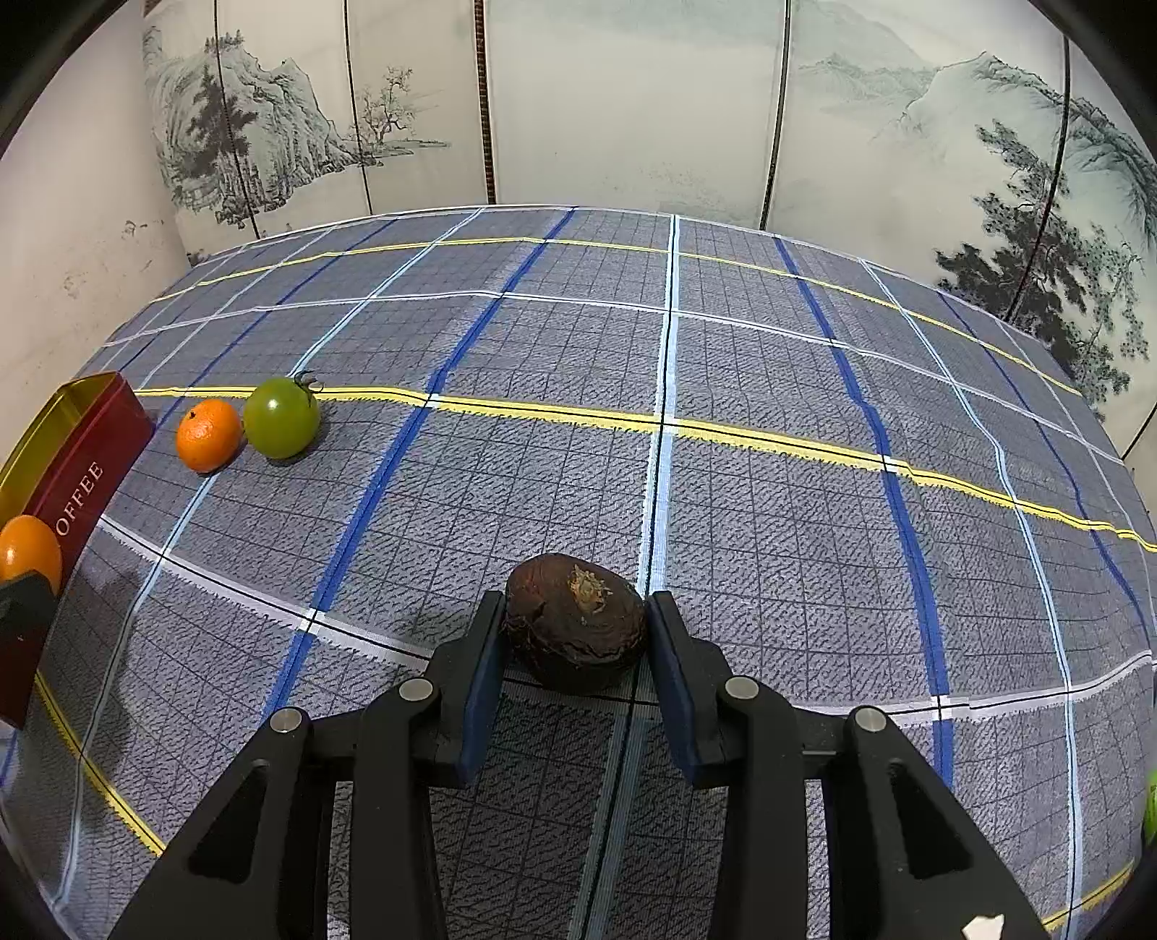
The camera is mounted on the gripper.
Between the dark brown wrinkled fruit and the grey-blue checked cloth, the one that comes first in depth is the dark brown wrinkled fruit.
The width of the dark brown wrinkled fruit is 3.5 cm.
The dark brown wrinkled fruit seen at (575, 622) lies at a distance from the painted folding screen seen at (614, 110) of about 78.2 cm.
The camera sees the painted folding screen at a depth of 52.7 cm.
